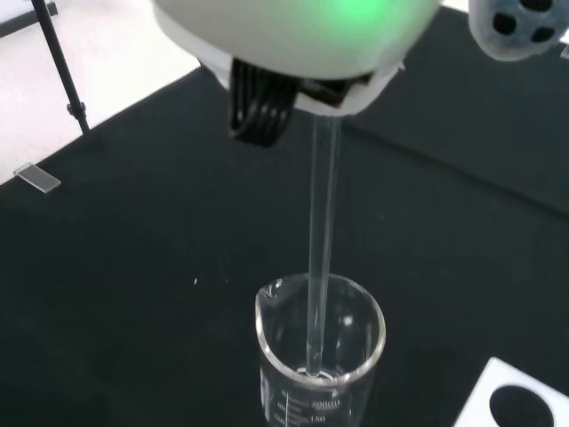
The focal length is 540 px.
(1) In this picture, how far from the camera is the surface at x=153, y=161? Reply in plain English.
Solution: The surface at x=153, y=161 appears at a camera distance of 53.8 cm.
(2) how far away is the surface at x=366, y=181 from the camera in this shot
Reply in plain English.
Solution: Judging by eye, the surface at x=366, y=181 is 52.2 cm from the camera.
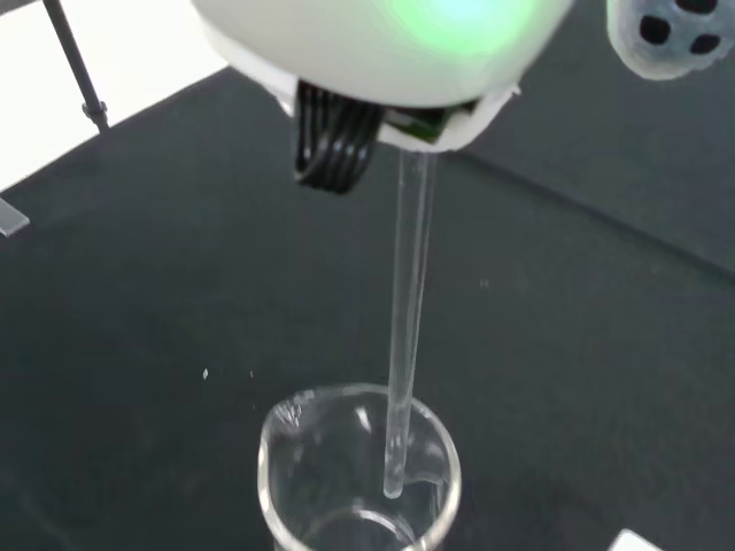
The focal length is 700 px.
(3) In this picture, how far from the camera is the surface at x=39, y=201? Reply in plain English.
Solution: The surface at x=39, y=201 appears at a camera distance of 47.9 cm.
(4) how far away is the surface at x=714, y=383 from the camera in this shot
Reply in plain English.
Solution: Judging by eye, the surface at x=714, y=383 is 38.8 cm from the camera.
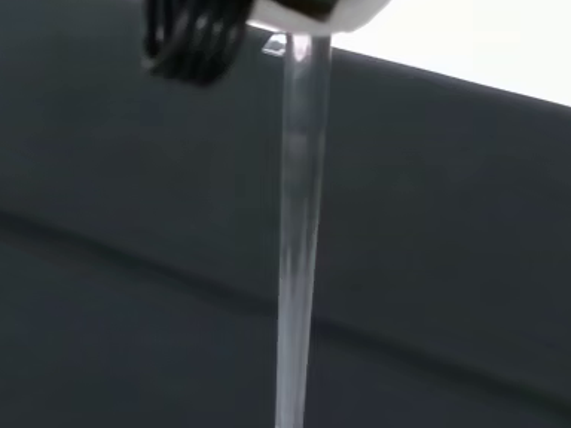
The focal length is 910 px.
(5) In this picture, how far from the camera is the surface at x=104, y=127? Reply in plain English.
Solution: The surface at x=104, y=127 appears at a camera distance of 71.5 cm.
(6) how far away is the surface at x=191, y=427 from the camera in this shot
Reply in plain English.
Solution: Judging by eye, the surface at x=191, y=427 is 50.4 cm from the camera.
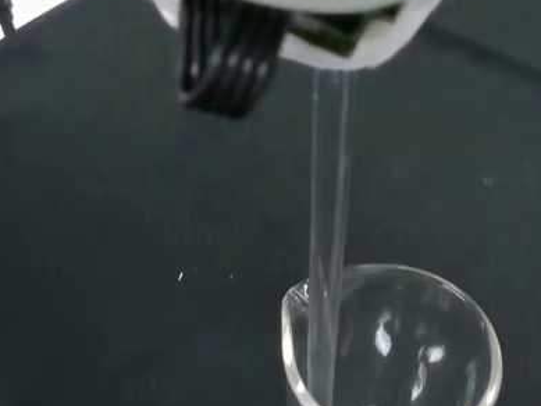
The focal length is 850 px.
(7) In this picture, how far from the camera is the surface at x=155, y=200? Reply in plain English.
Solution: The surface at x=155, y=200 appears at a camera distance of 45.3 cm.
(8) how far away is the surface at x=331, y=285 from the camera in this shot
Reply in plain English.
Solution: Judging by eye, the surface at x=331, y=285 is 29.2 cm from the camera.
